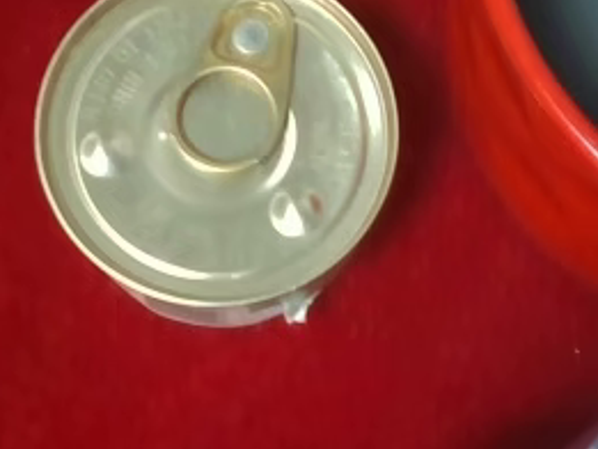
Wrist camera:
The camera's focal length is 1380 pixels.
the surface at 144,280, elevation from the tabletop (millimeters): 28
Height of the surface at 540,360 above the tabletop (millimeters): 0
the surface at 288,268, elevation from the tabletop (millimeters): 29
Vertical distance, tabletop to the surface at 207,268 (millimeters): 29
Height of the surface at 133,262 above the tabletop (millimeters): 28
